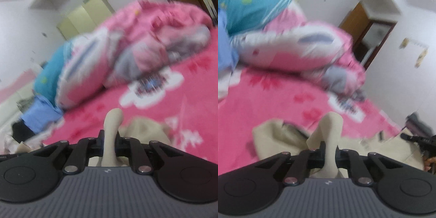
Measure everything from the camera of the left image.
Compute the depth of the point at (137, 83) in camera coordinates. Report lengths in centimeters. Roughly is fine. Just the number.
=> 50
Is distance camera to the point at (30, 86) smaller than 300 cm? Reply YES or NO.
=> YES
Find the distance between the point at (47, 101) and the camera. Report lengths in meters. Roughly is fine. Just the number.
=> 0.74
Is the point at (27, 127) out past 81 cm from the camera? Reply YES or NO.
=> NO
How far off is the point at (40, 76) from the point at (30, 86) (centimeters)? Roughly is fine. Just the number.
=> 69
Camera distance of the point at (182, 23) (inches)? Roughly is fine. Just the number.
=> 21
